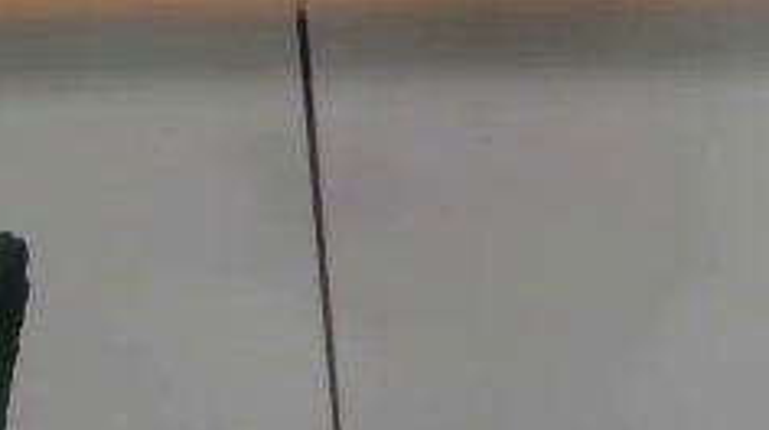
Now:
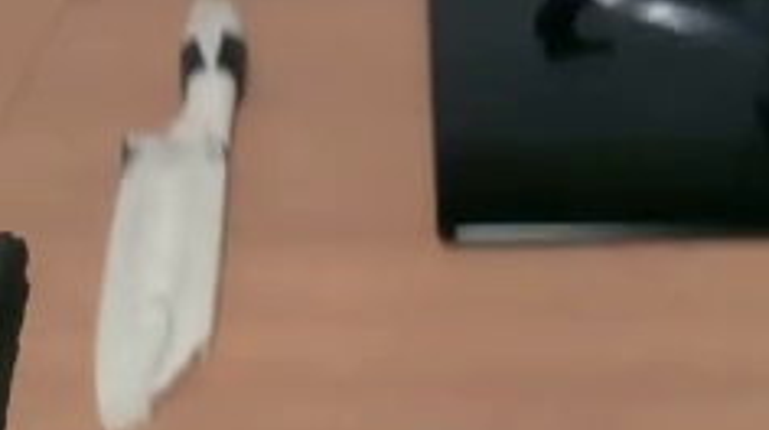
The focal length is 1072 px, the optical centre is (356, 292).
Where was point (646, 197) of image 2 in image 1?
out of view
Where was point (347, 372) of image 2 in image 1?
out of view
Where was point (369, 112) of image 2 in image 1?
out of view
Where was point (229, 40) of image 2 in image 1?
out of view
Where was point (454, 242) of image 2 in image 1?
out of view
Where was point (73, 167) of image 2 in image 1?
out of view
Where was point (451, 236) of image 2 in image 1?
out of view
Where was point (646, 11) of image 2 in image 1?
out of view
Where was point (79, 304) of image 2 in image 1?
out of view
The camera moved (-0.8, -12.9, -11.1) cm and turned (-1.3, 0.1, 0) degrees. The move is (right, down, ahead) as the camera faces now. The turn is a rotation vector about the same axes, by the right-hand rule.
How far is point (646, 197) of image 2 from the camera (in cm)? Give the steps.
Match in image 1: out of view, so can't triangulate
Depth by eye ≈ 42.0 cm
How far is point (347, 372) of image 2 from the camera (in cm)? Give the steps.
Match in image 1: out of view, so can't triangulate
Depth by eye ≈ 36.0 cm
